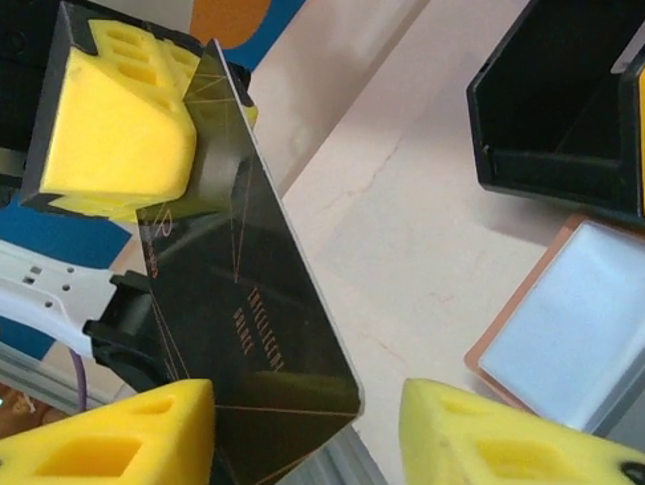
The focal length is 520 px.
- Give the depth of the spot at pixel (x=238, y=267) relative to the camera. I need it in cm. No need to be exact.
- ~10 cm
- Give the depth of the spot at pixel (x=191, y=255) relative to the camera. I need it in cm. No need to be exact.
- ~11 cm
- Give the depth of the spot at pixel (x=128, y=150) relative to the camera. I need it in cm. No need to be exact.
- ~11 cm
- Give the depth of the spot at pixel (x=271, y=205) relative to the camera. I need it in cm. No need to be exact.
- ~9 cm
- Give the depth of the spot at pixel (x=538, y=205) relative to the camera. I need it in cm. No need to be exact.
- ~34 cm
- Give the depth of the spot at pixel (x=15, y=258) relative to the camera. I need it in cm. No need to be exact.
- ~42 cm
